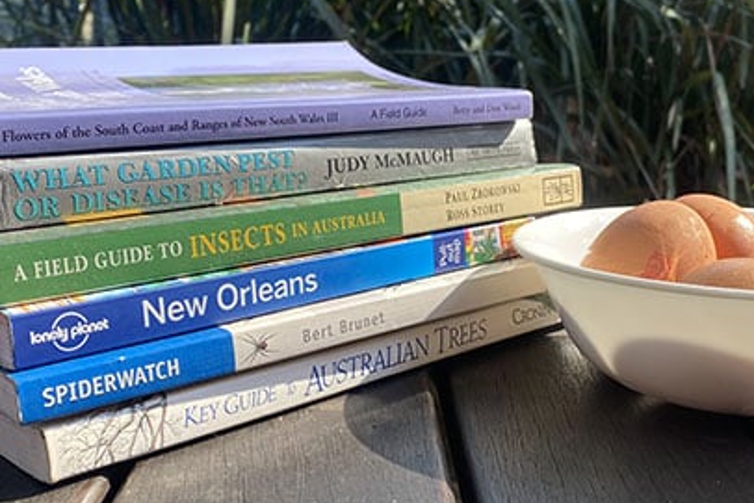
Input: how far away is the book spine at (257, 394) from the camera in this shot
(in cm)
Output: 52.1 centimetres
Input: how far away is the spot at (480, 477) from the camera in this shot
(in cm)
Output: 47.4 centimetres
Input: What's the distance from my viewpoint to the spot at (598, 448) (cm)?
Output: 49.6 centimetres
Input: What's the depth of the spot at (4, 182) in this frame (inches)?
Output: 18.7 inches
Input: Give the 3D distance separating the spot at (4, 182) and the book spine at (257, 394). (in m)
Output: 0.118 metres
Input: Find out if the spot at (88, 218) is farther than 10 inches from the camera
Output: yes
